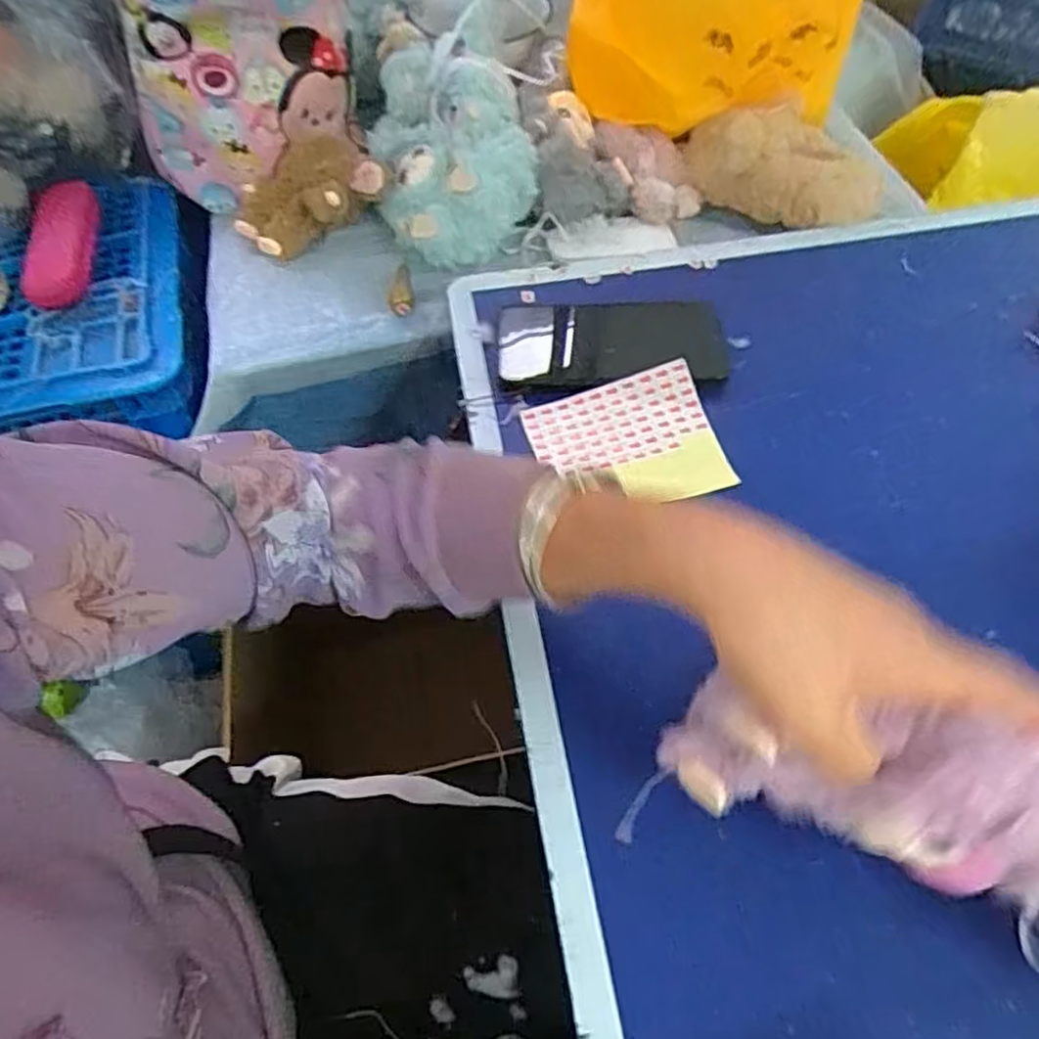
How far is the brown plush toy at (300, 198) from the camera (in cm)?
63.2
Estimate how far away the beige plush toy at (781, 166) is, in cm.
60.6
